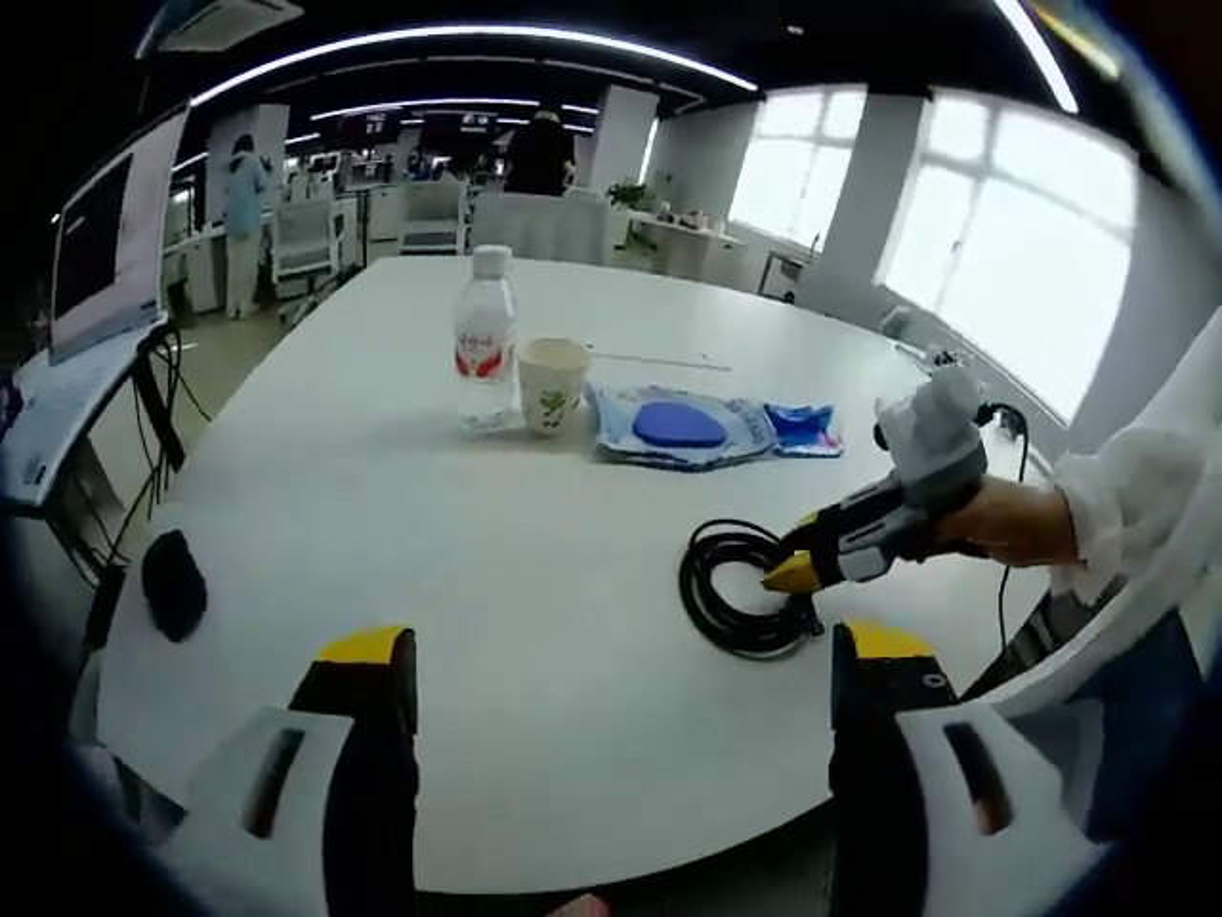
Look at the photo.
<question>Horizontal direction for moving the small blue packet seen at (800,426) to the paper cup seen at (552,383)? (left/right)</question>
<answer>left</answer>
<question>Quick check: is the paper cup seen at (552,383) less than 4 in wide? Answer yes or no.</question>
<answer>yes</answer>
